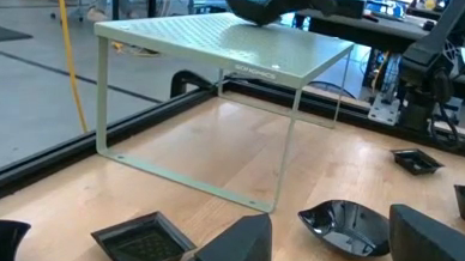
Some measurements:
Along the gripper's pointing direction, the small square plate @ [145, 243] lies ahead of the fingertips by 18.3 cm.
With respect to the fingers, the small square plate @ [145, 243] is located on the left.
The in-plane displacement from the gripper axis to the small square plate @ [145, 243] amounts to 13.3 cm left and 12.9 cm down.
